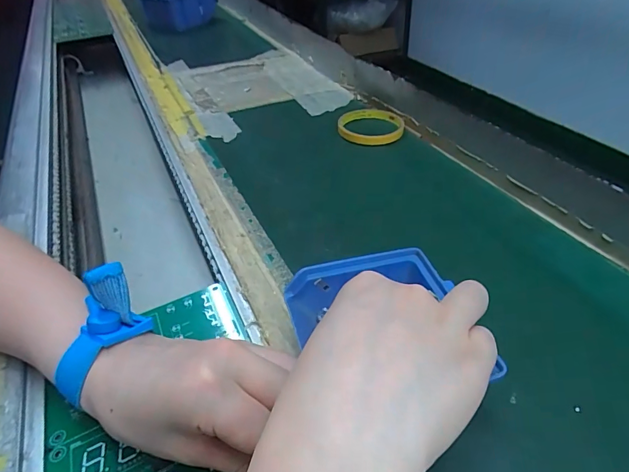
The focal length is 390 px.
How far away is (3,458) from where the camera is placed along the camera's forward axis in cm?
22.8

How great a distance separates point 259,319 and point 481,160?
280mm

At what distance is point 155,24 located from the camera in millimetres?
977

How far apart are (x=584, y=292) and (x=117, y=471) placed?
327mm

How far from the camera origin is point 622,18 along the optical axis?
1205 millimetres

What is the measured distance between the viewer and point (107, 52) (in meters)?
1.14

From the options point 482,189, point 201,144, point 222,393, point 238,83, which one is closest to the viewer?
point 222,393

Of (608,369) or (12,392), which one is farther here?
(12,392)

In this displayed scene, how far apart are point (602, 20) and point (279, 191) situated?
1467mm

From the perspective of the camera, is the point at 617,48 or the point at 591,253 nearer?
the point at 591,253

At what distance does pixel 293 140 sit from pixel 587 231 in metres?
0.34

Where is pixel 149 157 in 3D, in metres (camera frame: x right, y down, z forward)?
(-0.286, -0.137, 0.707)

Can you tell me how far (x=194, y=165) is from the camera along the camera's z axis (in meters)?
0.46

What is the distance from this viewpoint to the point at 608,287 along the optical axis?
0.919 feet

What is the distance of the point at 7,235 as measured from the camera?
308mm

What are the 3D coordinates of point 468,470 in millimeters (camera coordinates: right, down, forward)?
(81, 122, 198)

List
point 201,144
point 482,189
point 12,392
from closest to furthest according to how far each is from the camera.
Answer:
point 12,392
point 482,189
point 201,144

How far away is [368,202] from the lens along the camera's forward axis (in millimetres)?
397

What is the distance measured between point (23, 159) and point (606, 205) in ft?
1.99

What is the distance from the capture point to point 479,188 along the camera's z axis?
1.252 feet

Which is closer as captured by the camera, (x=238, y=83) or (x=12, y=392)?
(x=12, y=392)

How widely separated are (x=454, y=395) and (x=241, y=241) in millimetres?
242

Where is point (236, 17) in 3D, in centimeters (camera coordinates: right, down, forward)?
(-20.9, -59.1, 107.5)
